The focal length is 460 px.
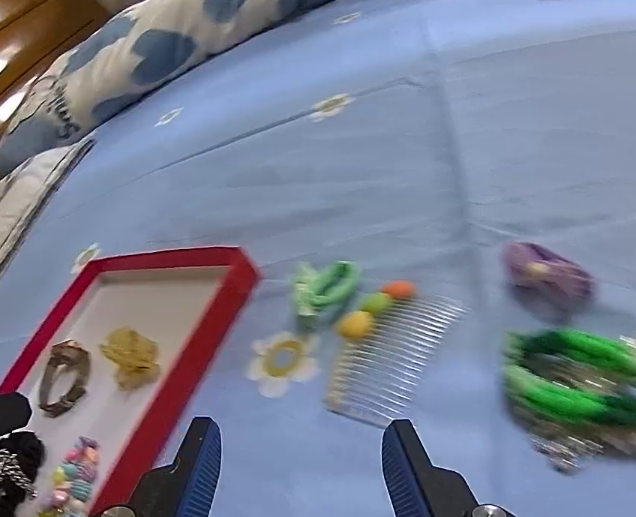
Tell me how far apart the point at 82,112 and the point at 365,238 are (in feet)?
2.761

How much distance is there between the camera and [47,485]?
10.20 inches

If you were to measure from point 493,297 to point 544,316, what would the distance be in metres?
0.030

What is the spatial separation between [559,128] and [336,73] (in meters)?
0.304

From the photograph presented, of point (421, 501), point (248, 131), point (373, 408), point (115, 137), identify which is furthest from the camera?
point (115, 137)

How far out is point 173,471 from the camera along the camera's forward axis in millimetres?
88

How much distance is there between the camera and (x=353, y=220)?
0.322 meters

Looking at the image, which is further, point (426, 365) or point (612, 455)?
point (426, 365)

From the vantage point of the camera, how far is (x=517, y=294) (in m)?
0.222

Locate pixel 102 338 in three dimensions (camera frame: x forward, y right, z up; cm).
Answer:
(36.0, -18.4, -6.5)

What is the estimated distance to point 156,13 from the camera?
0.840m

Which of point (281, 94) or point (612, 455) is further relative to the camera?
point (281, 94)

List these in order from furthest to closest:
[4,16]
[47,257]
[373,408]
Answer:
[4,16] > [47,257] > [373,408]

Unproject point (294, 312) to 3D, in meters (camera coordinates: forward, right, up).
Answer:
(0.283, -0.014, -0.033)

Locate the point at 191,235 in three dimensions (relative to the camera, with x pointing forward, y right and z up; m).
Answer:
(0.410, -0.114, 0.022)

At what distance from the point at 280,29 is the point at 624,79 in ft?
2.123

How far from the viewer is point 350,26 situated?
639 mm

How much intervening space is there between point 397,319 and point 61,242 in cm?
51.5

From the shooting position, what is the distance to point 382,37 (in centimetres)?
55.4

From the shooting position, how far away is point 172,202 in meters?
0.477

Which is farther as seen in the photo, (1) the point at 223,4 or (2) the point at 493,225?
(1) the point at 223,4

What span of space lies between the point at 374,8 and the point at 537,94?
0.433 meters

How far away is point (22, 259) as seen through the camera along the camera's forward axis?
609 millimetres
